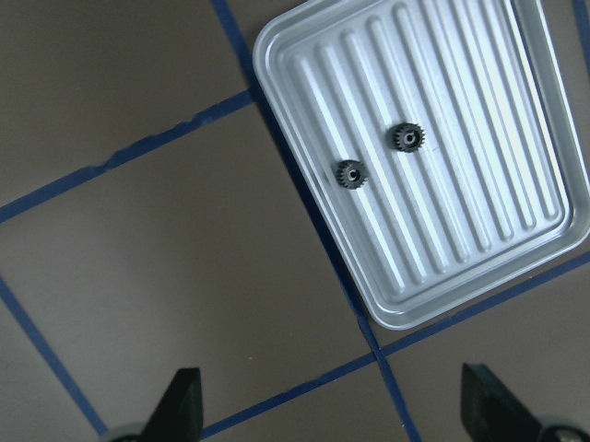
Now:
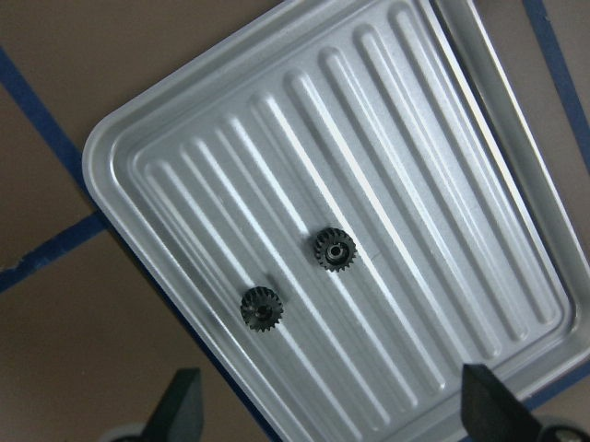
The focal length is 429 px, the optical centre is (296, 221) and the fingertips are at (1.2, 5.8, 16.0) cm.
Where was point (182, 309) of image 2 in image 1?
[300, 166]
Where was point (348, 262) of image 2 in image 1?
[417, 147]
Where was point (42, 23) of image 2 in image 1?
out of view
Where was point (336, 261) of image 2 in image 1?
[408, 145]
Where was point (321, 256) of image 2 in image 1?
[399, 139]
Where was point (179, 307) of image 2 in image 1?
[298, 164]
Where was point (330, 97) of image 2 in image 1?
[421, 25]
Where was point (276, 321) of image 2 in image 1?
[359, 186]
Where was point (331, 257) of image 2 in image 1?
[405, 142]
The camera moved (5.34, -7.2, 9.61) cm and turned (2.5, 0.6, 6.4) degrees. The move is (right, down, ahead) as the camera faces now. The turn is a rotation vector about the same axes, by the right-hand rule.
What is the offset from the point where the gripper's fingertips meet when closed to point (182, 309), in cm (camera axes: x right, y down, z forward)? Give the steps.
Same point in image 1: (300, 166)
Lens distortion: small
With the camera's turn undone = (300, 166) rotated by (-2.5, -0.6, -6.4) degrees = (290, 185)
Disparity in y = 185 − 309 = -124 px
Pixels from centre = 185 − 221 = -36 px
Depth = (focal length × move down − pixels from centre × move ahead) / disparity = (429 × (-7.2) − (-36) × 9.61) / (-124) = (-3088.8 − (-345.96)) / (-124) = -2742.84 / (-124) = 22.1 cm
Right of the camera = (x − centre x) × depth / focal length = (182 − 296) × 22.1 / 429 = -5.9 cm
Down from the camera = (y − centre y) × depth / focal length = (309 − 221) × 22.1 / 429 = 4.5 cm
Offset = (right, down, depth) − fingertips = (-5.9, 4.5, 22.1) − (1.2, 5.8, 16.0) = (-7.1, -1.3, 6.1) cm
Between the fingers? no
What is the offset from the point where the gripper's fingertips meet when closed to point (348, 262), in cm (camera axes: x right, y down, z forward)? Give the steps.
Same point in image 1: (417, 147)
Lens distortion: small
With the camera's turn undone = (417, 147) rotated by (-2.5, -0.6, -6.4) degrees = (403, 154)
Disparity in y = 154 − 262 = -108 px
Pixels from centre = 154 − 221 = -67 px
Depth = (focal length × move down − pixels from centre × move ahead) / disparity = (429 × (-7.2) − (-67) × 9.61) / (-108) = (-3088.8 − (-643.87)) / (-108) = -2444.93 / (-108) = 22.6 cm
Right of the camera = (x − centre x) × depth / focal length = (348 − 296) × 22.6 / 429 = 2.7 cm
Down from the camera = (y − centre y) × depth / focal length = (262 − 221) × 22.6 / 429 = 2.2 cm
Offset = (right, down, depth) − fingertips = (2.7, 2.2, 22.6) − (1.2, 5.8, 16.0) = (1.5, -3.6, 6.6) cm
Between the fingers? no
